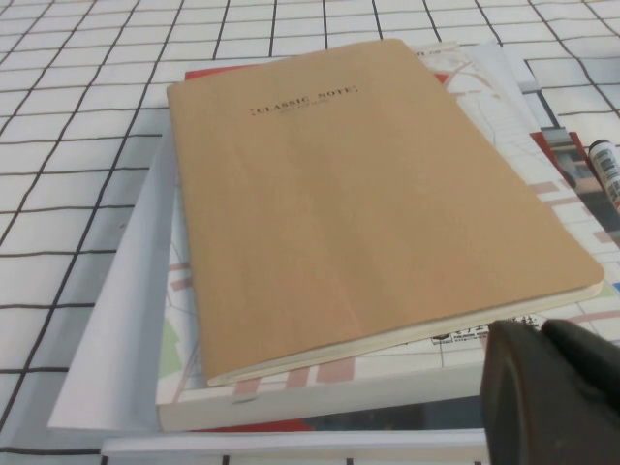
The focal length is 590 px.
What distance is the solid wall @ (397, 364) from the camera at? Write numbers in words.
Solid wall not visible.
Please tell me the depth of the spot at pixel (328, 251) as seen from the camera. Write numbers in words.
Two hundred fifty-five millimetres.
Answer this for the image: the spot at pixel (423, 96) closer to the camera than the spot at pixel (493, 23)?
Yes.
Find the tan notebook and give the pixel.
(368, 194)
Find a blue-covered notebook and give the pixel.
Not in frame.
